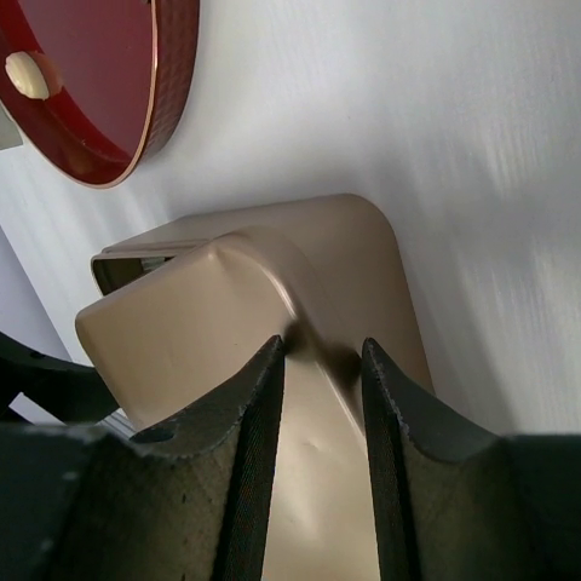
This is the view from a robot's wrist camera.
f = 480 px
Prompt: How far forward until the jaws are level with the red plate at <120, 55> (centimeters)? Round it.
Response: The red plate at <120, 55>: 19 centimeters.

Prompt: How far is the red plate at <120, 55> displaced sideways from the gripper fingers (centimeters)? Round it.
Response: My estimate is 12 centimeters left.

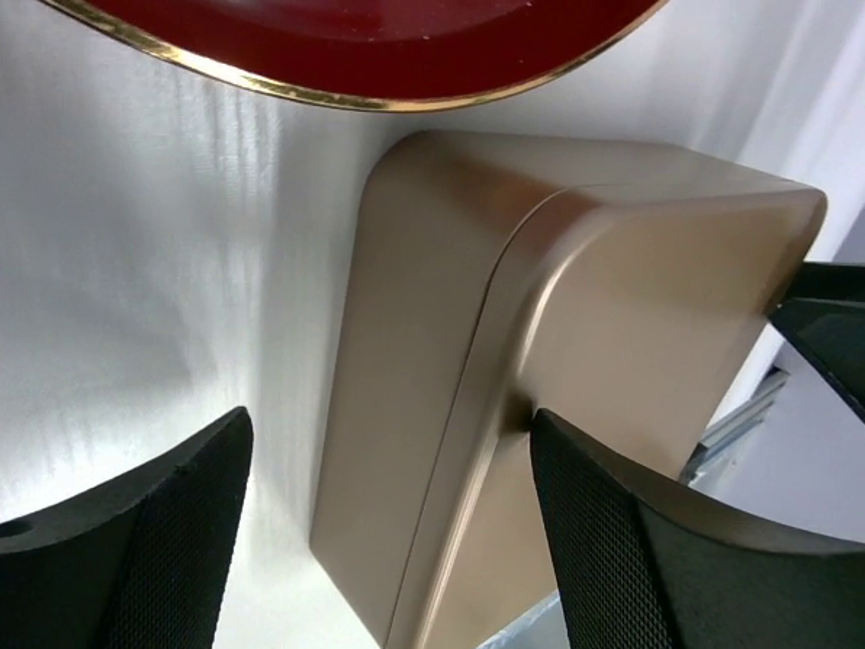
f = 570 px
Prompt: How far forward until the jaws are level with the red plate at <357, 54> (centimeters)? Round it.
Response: The red plate at <357, 54>: 5 centimeters.

